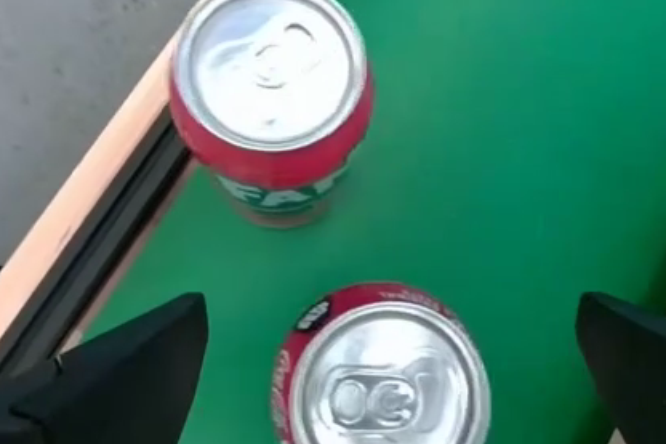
Q1. Work out how far the gripper fingertips are from the red Coke can near [380, 398]. Report lengths in inches. Tell me briefly.
A1. 1.4 in in a straight line.

Q2. Which way is the red Fanta can near [269, 101] from the hand, and how far along each of the hand's axes? Report lengths in inches. Tell me briefly.
A2. The red Fanta can near [269, 101] is 1.2 in left, 1.5 in up and 2.0 in forward.

